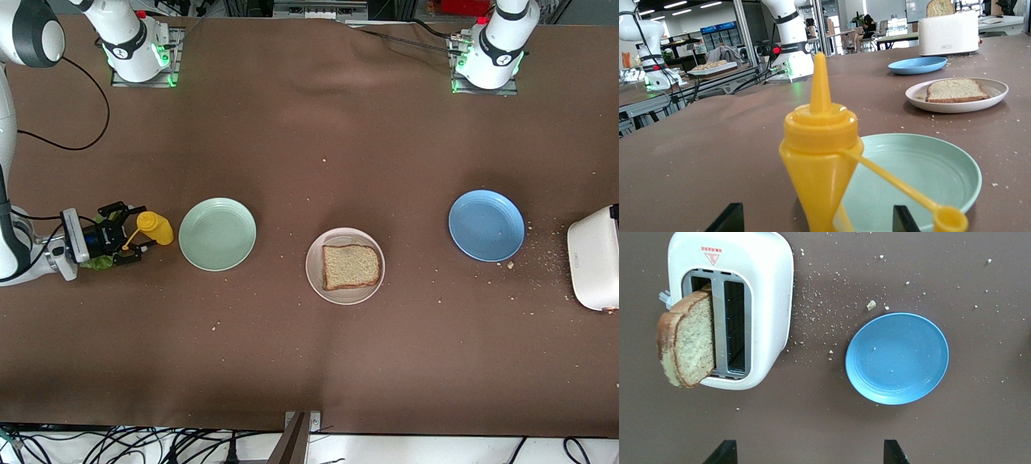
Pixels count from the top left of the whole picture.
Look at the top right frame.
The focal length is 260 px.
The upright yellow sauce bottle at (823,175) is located 5 cm from the end effector's fingertips.
